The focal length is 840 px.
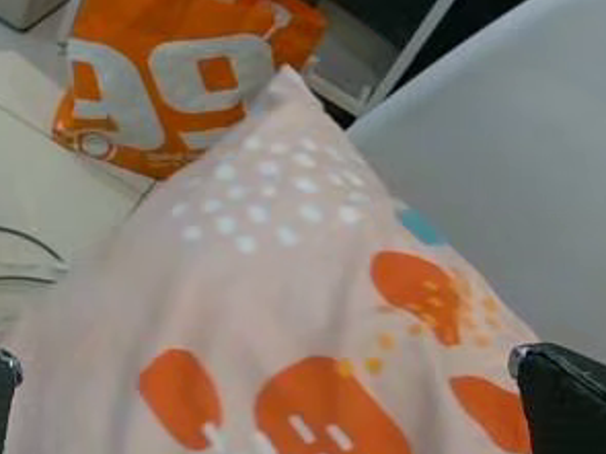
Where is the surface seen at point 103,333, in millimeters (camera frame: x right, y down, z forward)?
(-118, 63, 480)

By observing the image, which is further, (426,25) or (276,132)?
(426,25)

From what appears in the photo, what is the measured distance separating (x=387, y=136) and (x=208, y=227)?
0.742ft

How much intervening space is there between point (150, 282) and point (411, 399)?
165 millimetres

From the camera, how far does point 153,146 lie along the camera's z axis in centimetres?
124.4

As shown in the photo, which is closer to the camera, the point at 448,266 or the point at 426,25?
the point at 448,266

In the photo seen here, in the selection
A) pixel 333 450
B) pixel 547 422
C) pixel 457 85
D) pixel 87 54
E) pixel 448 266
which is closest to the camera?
pixel 547 422

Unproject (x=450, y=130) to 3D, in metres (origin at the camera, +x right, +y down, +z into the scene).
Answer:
(0.112, -0.074, 0.665)

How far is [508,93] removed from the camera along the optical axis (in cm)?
64.9

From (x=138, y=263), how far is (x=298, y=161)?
0.12 meters

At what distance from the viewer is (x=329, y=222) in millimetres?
510

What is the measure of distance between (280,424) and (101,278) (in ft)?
0.49

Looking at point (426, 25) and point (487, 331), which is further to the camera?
point (426, 25)

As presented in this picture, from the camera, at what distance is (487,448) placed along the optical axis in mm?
435

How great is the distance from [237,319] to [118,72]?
2.542 feet

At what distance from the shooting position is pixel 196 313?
1.544 feet

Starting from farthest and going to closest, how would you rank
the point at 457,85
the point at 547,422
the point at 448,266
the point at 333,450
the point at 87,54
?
the point at 87,54 > the point at 457,85 > the point at 448,266 > the point at 333,450 > the point at 547,422

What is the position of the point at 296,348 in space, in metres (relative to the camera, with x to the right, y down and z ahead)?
(-0.004, 0.068, 0.463)

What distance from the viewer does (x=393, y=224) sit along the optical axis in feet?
1.73

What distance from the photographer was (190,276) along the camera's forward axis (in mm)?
482

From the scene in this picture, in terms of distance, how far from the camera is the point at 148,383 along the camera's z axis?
454 mm

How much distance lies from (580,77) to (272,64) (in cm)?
65.4

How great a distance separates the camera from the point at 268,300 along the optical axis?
47.6 centimetres
